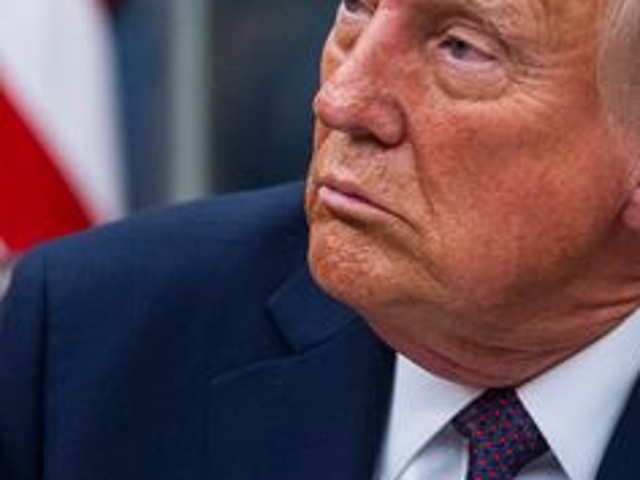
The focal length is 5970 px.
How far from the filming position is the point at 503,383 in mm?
4144

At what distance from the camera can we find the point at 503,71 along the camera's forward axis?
153 inches

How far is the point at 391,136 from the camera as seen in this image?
390 centimetres

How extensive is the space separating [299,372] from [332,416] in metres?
0.06

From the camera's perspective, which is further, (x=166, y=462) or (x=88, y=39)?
(x=88, y=39)

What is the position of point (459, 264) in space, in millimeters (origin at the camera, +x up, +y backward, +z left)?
(-16, -3918, -92)

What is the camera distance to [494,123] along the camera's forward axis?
12.8ft

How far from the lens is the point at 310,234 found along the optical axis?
403 cm

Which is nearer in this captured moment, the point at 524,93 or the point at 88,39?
the point at 524,93

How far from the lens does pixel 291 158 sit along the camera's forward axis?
8973 millimetres

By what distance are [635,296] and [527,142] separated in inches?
11.5

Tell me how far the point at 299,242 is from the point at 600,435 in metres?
0.33

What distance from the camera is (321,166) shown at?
393 cm

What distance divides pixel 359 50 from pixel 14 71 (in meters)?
4.64

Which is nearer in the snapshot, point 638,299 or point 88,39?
point 638,299

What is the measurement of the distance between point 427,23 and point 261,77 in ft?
16.5

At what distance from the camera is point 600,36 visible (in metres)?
3.90

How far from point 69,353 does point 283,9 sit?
467cm

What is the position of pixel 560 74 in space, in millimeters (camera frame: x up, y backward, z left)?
(109, -3920, -158)

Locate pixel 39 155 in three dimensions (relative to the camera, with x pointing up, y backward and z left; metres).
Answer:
(0.12, -8.54, 0.40)

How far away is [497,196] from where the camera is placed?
3.93 metres
